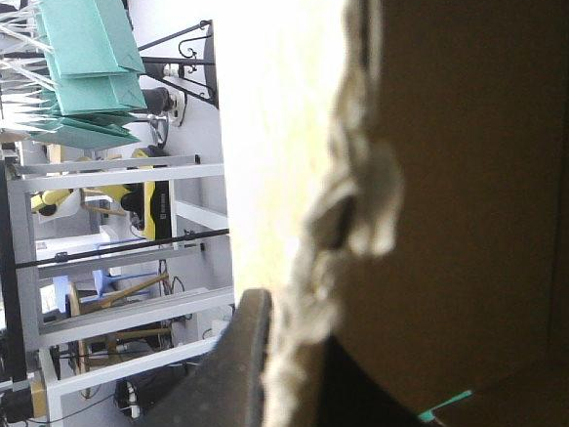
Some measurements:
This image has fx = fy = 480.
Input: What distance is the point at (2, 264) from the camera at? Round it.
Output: ~1.4 meters
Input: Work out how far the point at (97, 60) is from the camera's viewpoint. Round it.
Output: ~1.5 meters
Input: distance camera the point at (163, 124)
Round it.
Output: ~2.5 meters
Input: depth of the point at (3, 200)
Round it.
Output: ~1.4 meters
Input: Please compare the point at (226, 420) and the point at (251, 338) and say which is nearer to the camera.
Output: The point at (226, 420)
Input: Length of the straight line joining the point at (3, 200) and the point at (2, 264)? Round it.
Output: ~0.2 meters
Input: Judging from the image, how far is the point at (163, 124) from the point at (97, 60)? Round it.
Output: ~1.0 meters
